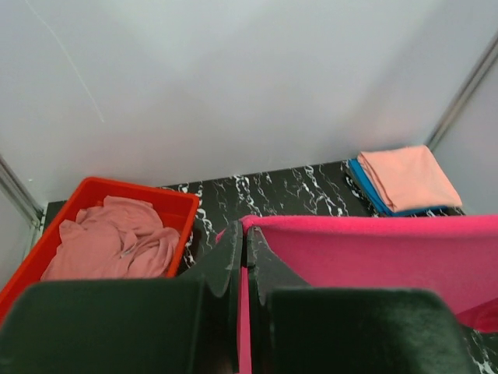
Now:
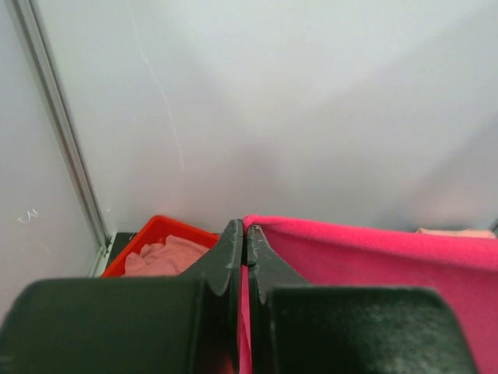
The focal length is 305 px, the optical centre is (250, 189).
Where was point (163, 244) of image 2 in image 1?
[101, 206]
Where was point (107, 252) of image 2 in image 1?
[41, 224]
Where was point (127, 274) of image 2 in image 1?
[64, 244]
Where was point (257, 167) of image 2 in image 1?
[185, 108]
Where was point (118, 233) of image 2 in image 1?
[50, 203]
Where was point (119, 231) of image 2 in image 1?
[50, 201]
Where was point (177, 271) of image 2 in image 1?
[118, 231]
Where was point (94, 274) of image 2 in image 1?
[30, 249]
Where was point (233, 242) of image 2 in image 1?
on the gripper
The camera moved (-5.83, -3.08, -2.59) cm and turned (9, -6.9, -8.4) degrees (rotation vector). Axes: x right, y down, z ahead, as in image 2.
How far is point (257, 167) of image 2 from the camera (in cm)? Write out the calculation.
Same point in image 1: (185, 108)
Lens distortion: small
Corrected for the turn = (185, 108) rotated by (-9, 6.9, 8.4) degrees = (232, 153)
Disparity in x = 232 - 257 = -25 px
Pixels from centre = 232 - 250 = -18 px
Depth = (focal length * move right - pixels from centre * move ahead) / disparity = (305 * (-5.83) - (-18) * (-2.59)) / (-25) = (-1778.15 - 46.62) / (-25) = -1824.77 / (-25) = 73.0 cm
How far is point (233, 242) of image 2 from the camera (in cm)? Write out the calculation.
Same point in image 1: it moves with the camera, so can't triangulate
Estimated depth ~ 10.9 cm
